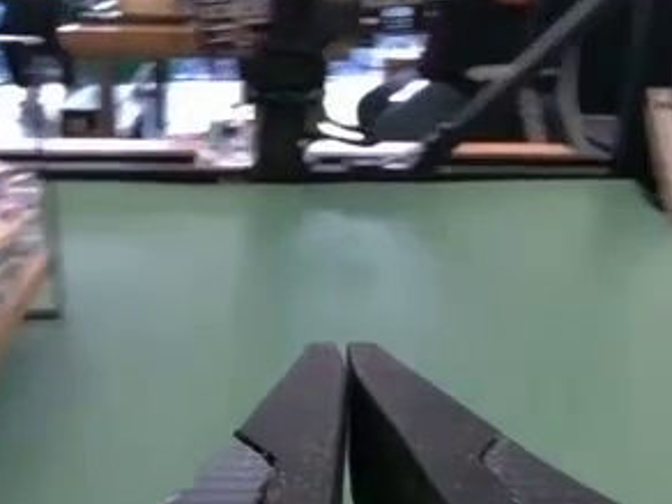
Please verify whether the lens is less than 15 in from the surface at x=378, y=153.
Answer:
nope
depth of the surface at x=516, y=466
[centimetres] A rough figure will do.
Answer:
Roughly 7 cm from the viewpoint.
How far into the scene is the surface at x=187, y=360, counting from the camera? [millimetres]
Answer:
Looks like 447 mm.
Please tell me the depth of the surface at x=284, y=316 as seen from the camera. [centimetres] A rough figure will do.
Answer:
51 cm from the camera.
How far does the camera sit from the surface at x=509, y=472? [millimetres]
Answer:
68 mm or so.
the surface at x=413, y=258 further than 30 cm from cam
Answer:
yep
